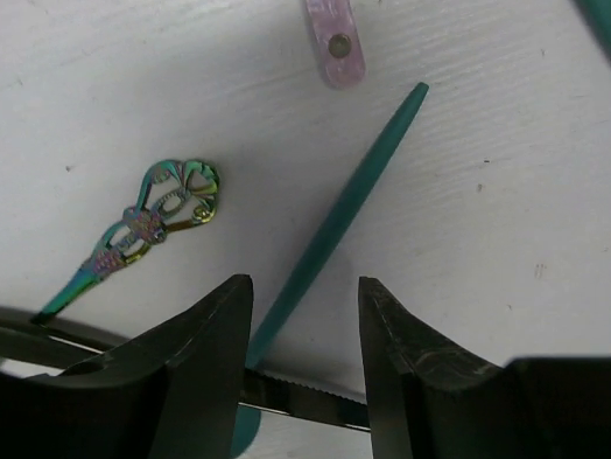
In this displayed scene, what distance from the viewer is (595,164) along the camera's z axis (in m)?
0.153

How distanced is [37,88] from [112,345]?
0.332ft

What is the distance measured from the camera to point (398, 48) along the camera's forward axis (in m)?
0.136

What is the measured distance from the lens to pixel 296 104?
14.3 centimetres

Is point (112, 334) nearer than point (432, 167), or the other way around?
point (432, 167)

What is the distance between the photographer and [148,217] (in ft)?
0.526

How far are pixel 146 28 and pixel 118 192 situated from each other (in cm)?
5.4

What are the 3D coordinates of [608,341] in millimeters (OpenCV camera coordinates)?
(130, 48, 190)

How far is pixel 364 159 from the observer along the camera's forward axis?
151 mm

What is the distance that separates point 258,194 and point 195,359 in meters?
0.076

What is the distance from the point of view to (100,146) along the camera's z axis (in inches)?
5.88

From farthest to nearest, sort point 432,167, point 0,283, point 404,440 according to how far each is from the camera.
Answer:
point 0,283 > point 432,167 > point 404,440

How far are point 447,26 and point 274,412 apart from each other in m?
0.161

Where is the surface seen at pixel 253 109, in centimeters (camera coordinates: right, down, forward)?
(-1.6, -3.7, 14.4)

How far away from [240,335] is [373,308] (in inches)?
1.77

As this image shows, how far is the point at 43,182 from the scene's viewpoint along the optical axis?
155mm

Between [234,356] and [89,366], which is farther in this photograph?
[234,356]

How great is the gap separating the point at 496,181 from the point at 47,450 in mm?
147

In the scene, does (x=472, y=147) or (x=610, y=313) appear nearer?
(x=472, y=147)

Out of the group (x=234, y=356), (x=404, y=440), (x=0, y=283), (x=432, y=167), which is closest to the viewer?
(x=404, y=440)

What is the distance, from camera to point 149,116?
145mm

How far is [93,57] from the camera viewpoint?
0.137m

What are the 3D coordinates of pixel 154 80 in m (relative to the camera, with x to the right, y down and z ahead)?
(-0.046, -0.045, 0.140)
